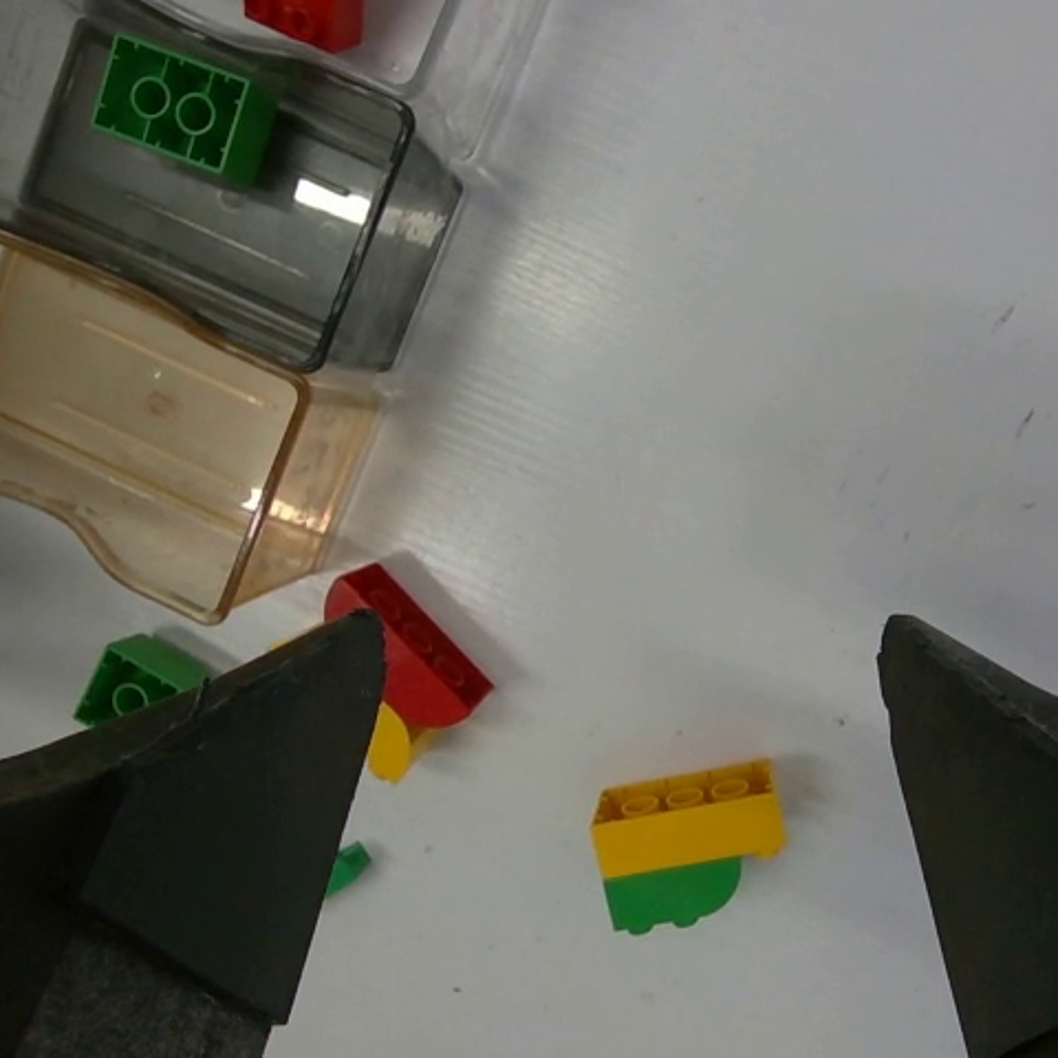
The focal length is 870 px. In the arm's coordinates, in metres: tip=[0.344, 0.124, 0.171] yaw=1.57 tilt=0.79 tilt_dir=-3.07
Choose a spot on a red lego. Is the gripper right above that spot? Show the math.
Red lego: pixel (437, 684)
Where the gripper would land: (681, 539)
Error right in the image: about -0.080 m
Error up in the image: about -0.046 m
Image right, in the arm's axes = (cos(yaw), sin(yaw)) = (cos(1.57), sin(1.57)) = (0.001, 1.000)
Image up, in the arm's axes = (-sin(yaw), cos(yaw)) = (-1.000, 0.001)
Move = error right * image right + error up * image up = -0.080 * (0.001, 1.000) + (-0.046) * (-1.000, 0.001) = (0.046, -0.080) m
New position = tip + move = (0.344, 0.124) + (0.046, -0.080) = (0.390, 0.044) m
Length of the move = sqrt(0.046^2 + (-0.080)^2) = 0.092 m
Lined up (within 0.02 m)? 0.092 >= 0.02, so no
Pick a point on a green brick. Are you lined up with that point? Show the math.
Green brick: pixel (164, 100)
Where the gripper would land: (681, 539)
Error right in the image: about -0.174 m
Error up in the image: about 0.150 m
Image right, in the arm's axes = (cos(yaw), sin(yaw)) = (cos(1.57), sin(1.57)) = (0.001, 1.000)
Image up, in the arm's axes = (-sin(yaw), cos(yaw)) = (-1.000, 0.001)
Move = error right * image right + error up * image up = -0.174 * (0.001, 1.000) + 0.150 * (-1.000, 0.001) = (-0.150, -0.174) m
New position = tip + move = (0.344, 0.124) + (-0.150, -0.174) = (0.194, -0.050) m
Length of the move = sqrt((-0.150)^2 + (-0.174)^2) = 0.230 m
Lined up (within 0.02 m)? 0.230 >= 0.02, so no
